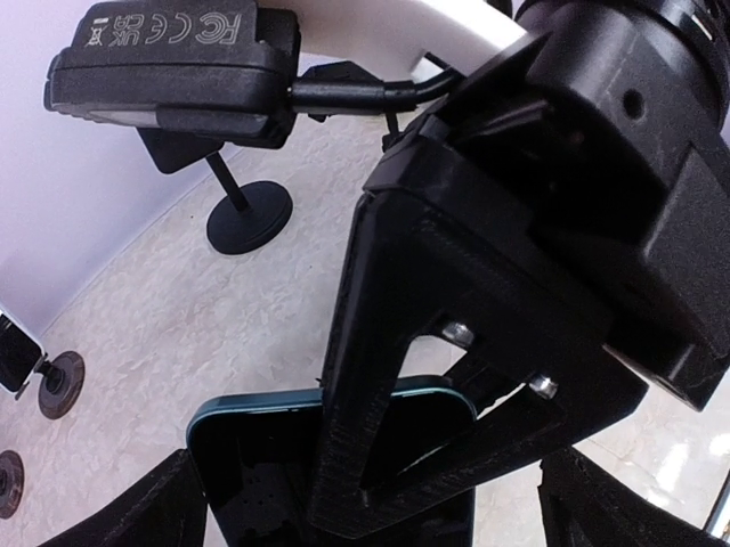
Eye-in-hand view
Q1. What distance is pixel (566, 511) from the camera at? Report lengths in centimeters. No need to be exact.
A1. It's 8 cm away.

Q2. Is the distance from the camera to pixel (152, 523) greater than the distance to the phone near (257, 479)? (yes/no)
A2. No.

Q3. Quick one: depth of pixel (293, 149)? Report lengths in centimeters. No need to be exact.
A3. It's about 55 cm away.

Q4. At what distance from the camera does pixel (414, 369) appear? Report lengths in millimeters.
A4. I'd say 308 mm.

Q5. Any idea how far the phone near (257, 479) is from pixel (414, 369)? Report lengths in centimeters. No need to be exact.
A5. Somewhere around 23 cm.

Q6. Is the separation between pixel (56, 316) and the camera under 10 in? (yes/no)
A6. No.

